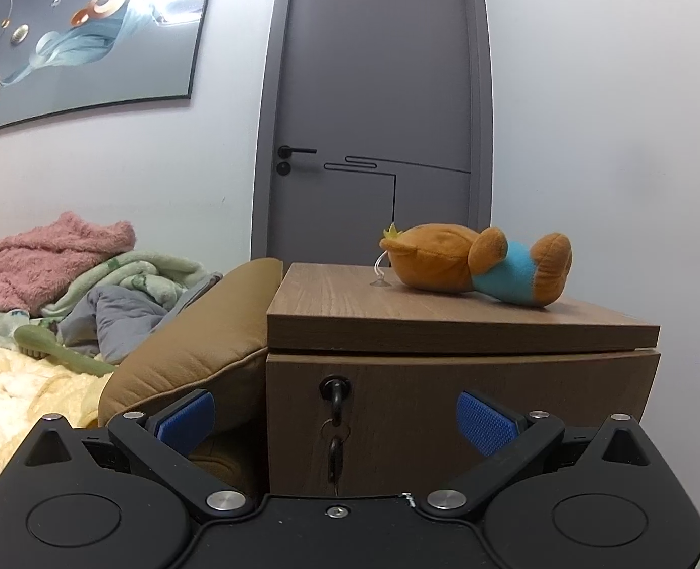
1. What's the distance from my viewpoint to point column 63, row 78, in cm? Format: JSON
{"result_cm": 104.0}
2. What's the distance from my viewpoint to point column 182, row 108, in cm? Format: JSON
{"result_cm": 120.1}
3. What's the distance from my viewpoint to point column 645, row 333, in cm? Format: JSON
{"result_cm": 30.1}
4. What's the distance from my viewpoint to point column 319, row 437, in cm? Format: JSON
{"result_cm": 26.5}
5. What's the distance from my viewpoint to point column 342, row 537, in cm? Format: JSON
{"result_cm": 5.0}
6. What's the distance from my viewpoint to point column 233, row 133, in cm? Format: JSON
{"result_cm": 125.8}
